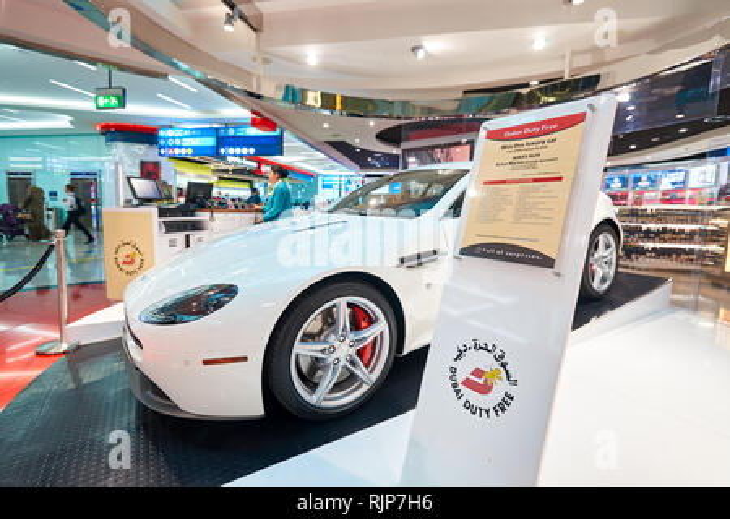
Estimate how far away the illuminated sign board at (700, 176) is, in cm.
385.3
